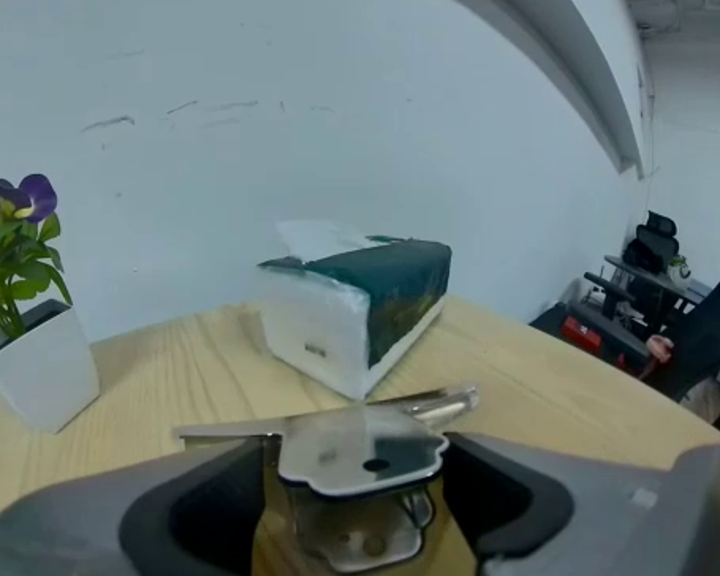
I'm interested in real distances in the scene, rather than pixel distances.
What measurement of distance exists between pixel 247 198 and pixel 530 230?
0.817m

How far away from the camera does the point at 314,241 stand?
145mm

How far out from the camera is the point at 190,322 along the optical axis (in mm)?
205

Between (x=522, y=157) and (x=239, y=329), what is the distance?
0.791m

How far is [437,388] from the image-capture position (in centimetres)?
14.6

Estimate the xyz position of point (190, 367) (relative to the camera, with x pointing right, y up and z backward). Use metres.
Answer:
(-0.123, -0.056, -0.144)

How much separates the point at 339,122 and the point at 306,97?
6.2 cm

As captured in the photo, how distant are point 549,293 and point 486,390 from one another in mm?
1148

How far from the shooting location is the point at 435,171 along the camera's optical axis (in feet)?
1.472

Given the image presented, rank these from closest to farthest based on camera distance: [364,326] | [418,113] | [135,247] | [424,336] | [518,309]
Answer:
[364,326] < [424,336] < [135,247] < [418,113] < [518,309]

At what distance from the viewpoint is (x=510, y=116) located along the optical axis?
502 mm

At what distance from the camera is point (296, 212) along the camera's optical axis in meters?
0.351

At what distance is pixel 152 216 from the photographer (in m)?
0.252

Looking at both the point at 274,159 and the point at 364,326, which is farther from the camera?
the point at 274,159

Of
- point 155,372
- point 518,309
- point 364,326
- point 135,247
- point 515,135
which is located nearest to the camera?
point 364,326

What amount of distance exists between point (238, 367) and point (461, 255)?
54.7cm

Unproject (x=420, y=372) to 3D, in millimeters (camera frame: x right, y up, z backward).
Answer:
(43, -59, -161)

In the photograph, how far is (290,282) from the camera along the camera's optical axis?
4.96 inches

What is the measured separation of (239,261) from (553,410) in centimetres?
39.0

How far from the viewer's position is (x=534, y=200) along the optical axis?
0.660 meters

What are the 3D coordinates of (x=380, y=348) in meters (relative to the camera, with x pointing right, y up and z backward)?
(0.011, -0.033, -0.127)

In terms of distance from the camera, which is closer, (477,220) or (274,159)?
(274,159)

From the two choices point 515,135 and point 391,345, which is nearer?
point 391,345
